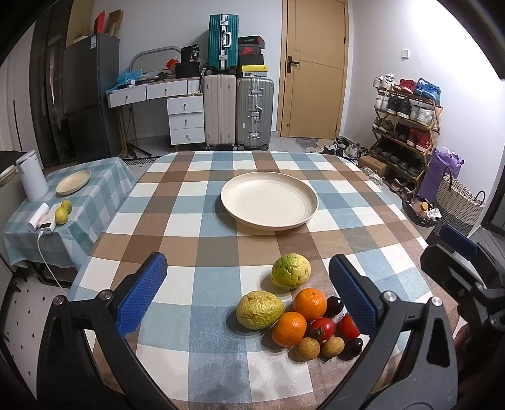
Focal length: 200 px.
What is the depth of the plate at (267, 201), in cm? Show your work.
True size ≈ 19.6 cm
Edge pixels: (221, 201), (318, 201)
Size in the image = 318 - 221 = 97 px
Distance from the camera = focal length × true size / size in the image = 200 × 19.6 / 97 = 40.4 cm
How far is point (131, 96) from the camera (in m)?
1.40
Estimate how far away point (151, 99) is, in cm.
148.6
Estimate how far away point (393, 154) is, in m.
1.41
